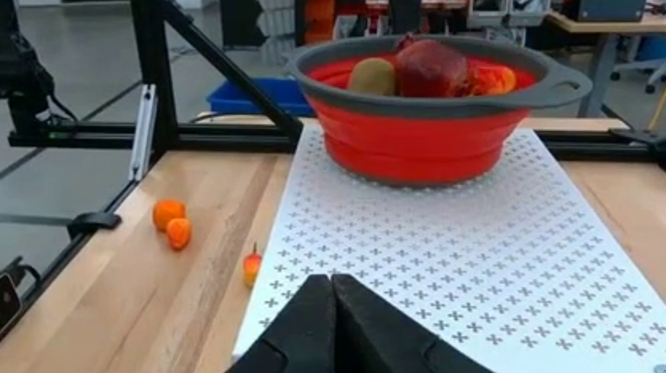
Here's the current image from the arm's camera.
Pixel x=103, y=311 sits 46.5 centimeters from the camera.
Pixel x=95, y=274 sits 51.6 centimeters from the camera.
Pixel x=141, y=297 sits 48.6 centimeters from the camera.
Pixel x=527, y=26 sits 246.7 centimeters from the camera.
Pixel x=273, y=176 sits 73.6 centimeters from the camera.
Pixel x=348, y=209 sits 36.4 centimeters from the camera.
